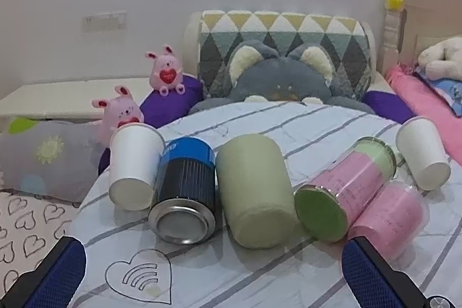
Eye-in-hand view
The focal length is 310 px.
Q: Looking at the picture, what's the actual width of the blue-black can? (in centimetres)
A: 5.8
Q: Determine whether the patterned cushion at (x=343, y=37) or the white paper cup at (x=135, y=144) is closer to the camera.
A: white paper cup
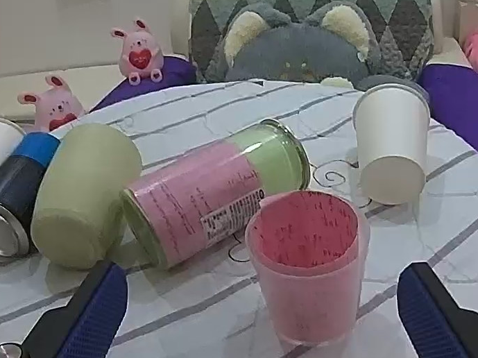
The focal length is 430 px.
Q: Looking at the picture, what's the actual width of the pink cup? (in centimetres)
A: 5.6
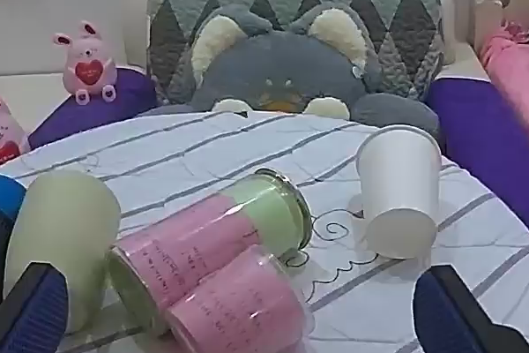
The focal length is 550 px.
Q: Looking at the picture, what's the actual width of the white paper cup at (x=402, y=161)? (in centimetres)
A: 5.6
